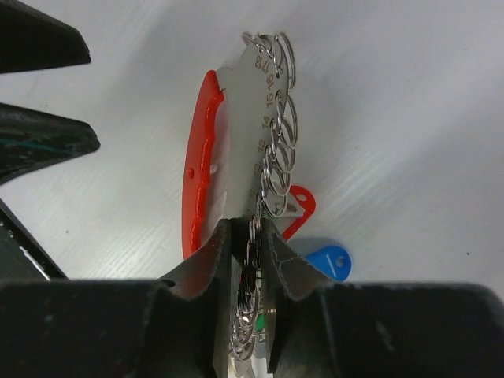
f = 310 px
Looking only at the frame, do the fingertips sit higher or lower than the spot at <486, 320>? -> higher
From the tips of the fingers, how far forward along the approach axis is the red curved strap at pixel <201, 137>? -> around 5.1 cm
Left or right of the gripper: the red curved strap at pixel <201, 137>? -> left
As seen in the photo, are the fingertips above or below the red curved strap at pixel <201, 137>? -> below
